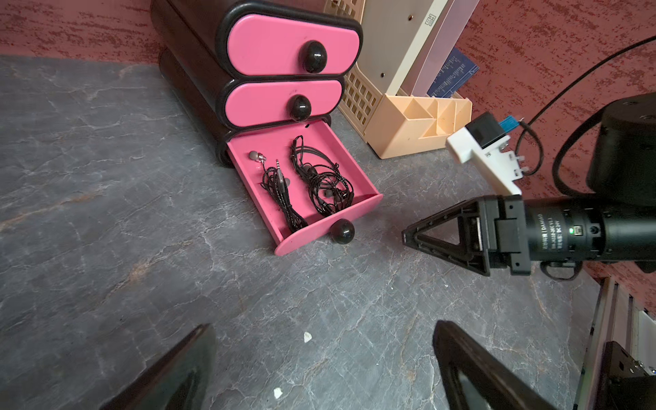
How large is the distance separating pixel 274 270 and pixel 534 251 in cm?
25.3

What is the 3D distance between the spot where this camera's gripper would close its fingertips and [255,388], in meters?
0.150

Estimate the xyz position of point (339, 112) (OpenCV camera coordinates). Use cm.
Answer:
(3.1, -19.1, 52.1)

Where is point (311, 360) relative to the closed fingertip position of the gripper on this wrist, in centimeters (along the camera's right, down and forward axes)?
(-1.4, 9.0, 12.5)

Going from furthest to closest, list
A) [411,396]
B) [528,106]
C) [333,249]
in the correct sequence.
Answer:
[528,106], [333,249], [411,396]

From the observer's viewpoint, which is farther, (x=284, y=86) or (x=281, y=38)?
(x=284, y=86)

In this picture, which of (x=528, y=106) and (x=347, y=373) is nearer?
(x=347, y=373)

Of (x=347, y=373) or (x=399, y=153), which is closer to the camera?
(x=347, y=373)

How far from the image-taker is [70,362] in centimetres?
16.7

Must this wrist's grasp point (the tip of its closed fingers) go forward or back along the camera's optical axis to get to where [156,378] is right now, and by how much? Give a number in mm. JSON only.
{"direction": "back", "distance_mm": 30}

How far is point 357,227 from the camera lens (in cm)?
34.2

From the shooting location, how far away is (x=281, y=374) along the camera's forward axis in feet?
0.676

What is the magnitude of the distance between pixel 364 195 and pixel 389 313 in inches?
6.31

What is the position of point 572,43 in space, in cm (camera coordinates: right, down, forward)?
(51.5, -31.1, 47.8)

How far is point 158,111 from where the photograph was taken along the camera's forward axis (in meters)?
0.336

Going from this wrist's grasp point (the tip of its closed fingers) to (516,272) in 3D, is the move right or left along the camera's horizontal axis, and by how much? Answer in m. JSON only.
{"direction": "right", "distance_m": 0.163}

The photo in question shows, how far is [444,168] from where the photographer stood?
1.775ft

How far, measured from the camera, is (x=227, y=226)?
0.886 ft

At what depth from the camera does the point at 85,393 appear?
161 mm

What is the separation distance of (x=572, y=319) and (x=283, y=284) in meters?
0.489

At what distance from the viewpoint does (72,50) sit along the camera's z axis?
352mm

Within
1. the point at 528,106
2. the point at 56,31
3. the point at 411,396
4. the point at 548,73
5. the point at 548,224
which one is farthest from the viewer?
the point at 528,106

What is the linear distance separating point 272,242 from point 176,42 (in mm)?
250

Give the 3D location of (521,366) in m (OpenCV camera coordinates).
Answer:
(0.254, 0.198, 0.297)

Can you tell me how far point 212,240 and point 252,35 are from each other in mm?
195

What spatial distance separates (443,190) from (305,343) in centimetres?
40.4

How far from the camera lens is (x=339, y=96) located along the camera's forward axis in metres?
0.354
